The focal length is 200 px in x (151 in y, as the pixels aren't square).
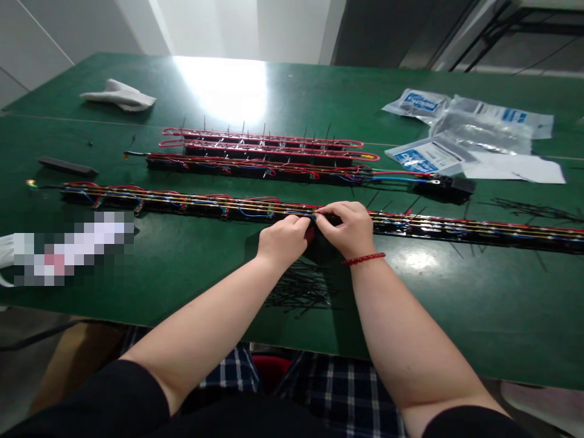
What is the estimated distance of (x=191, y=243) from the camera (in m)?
0.352

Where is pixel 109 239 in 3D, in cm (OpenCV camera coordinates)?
(-37.0, 5.5, 36.1)

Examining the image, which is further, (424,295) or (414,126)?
(414,126)

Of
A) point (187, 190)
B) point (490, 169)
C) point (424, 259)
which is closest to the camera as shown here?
point (424, 259)

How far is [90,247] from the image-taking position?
1.138 feet

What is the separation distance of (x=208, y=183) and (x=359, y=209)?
1.099 ft

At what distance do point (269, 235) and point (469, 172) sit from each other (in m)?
0.534

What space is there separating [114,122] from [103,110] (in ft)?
0.362

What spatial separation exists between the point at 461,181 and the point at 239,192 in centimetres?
46.1

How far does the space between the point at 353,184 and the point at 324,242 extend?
0.208m

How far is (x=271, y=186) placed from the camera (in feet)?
1.461

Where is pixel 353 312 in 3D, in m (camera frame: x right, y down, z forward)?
(0.094, 0.191, 0.312)

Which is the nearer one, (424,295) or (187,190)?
(424,295)

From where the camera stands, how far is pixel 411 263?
14.44 inches

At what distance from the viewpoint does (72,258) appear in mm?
337

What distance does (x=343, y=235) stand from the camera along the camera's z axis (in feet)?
1.009

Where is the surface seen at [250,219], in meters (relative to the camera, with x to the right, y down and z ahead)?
(-0.083, 0.002, 0.380)

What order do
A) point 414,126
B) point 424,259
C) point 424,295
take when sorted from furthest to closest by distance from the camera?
point 414,126
point 424,259
point 424,295

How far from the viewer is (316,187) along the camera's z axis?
1.478ft

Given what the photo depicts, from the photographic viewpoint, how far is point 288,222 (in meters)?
0.328

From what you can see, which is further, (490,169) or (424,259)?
(490,169)

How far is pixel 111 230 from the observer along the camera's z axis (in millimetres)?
362

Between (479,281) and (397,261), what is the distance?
134 mm
